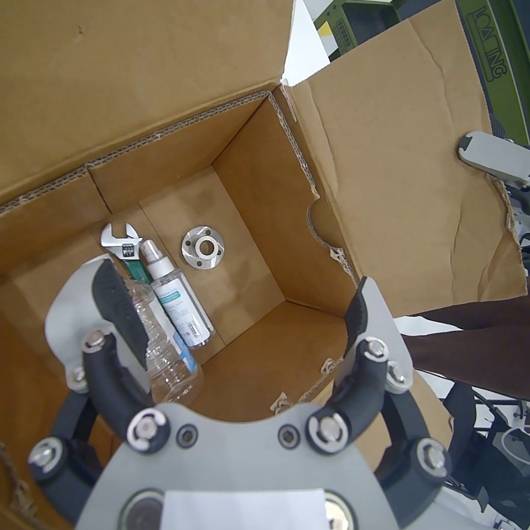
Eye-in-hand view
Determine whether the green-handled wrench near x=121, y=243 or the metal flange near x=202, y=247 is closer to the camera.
The green-handled wrench.
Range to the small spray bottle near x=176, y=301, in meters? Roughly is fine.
0.27 meters.
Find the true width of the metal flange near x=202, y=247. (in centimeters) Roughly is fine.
5 centimeters.
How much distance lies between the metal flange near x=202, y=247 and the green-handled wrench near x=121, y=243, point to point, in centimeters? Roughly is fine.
9 centimeters.
